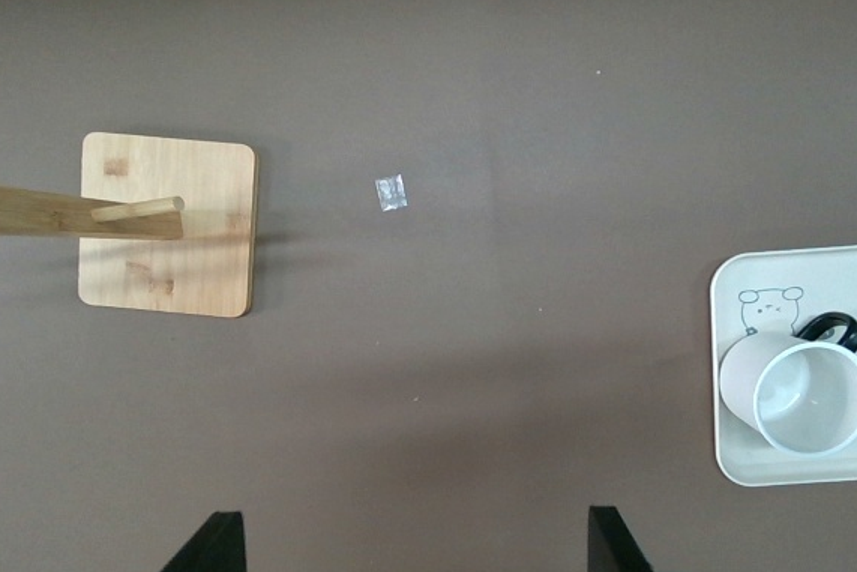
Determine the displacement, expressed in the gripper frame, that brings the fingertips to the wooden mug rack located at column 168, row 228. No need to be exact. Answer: Left 244 mm, up 96 mm, forward 355 mm
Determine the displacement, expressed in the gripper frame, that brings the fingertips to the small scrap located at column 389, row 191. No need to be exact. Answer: Left 52 mm, up 131 mm, forward 385 mm
